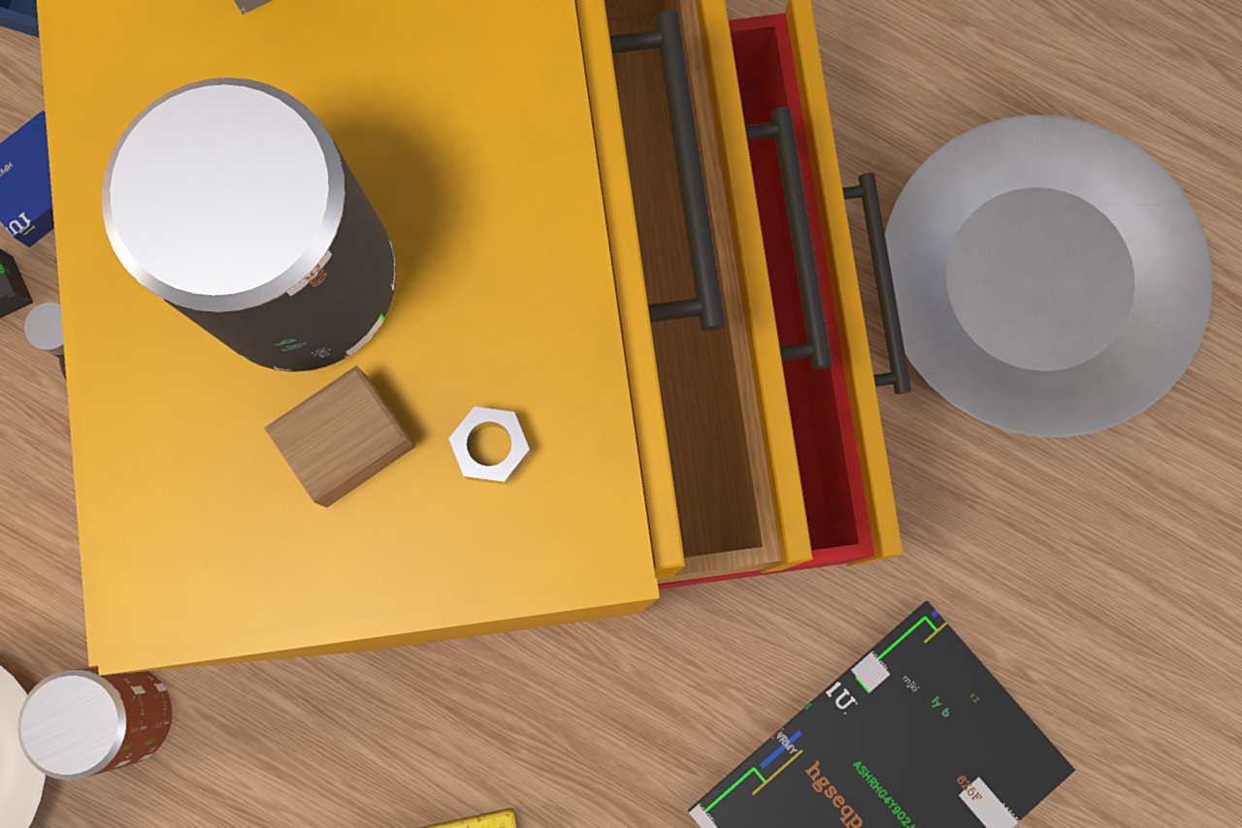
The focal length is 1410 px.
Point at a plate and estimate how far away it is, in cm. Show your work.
Location: (1048, 275)
Edges: (1025, 115), (1079, 434)
Apparent size = √((1079 - 1025)² + (434 - 115)²) = 324 px
True size ≈ 25.8 cm
Depth = focal length · true size / apparent size = 1410 · 25.8 / 324 = 112.3 cm
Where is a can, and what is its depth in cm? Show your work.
Location: (93, 721)
Edges: (18, 739), (169, 698)
Apparent size = √((169 - 18)² + (739 - 698)²) = 156 px
True size ≈ 11.6 cm
Depth = focal length · true size / apparent size = 1410 · 11.6 / 156 = 104.8 cm
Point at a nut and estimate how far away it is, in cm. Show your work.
Location: (482, 422)
Edges: (474, 407), (505, 483)
Apparent size = √((505 - 474)² + (483 - 407)²) = 82 px
True size ≈ 3.0 cm
Depth = focal length · true size / apparent size = 1410 · 3.0 / 82 = 51.6 cm
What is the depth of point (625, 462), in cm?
52.3
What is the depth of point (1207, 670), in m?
1.072
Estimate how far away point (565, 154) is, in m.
0.541
